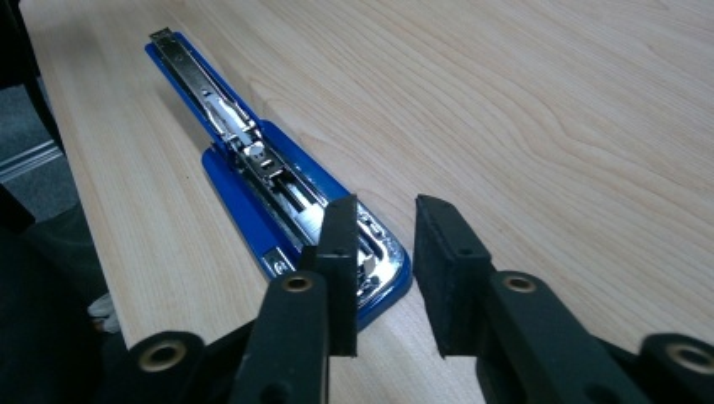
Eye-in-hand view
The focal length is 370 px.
Q1. Hey, which is nearer the camera, the surface at (231, 71) or the surface at (214, 260)?
A1. The surface at (214, 260) is closer.

Q2. Hey, which is nearer the camera, the surface at (652, 138) or the surface at (270, 246)?
A2. The surface at (270, 246) is closer.

Q3. Hey, which is nearer the camera, the surface at (596, 19) or the surface at (218, 132)?
A3. The surface at (218, 132) is closer.

